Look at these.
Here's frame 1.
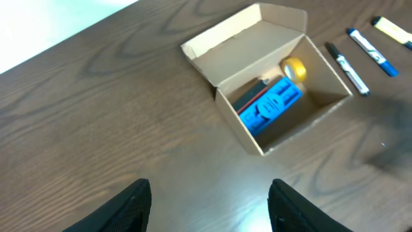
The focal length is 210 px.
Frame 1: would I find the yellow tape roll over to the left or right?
right
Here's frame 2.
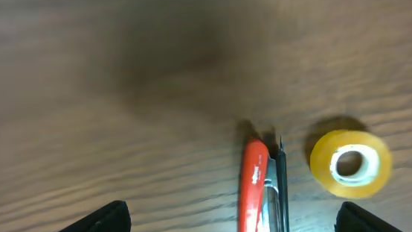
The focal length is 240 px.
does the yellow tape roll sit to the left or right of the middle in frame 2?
right
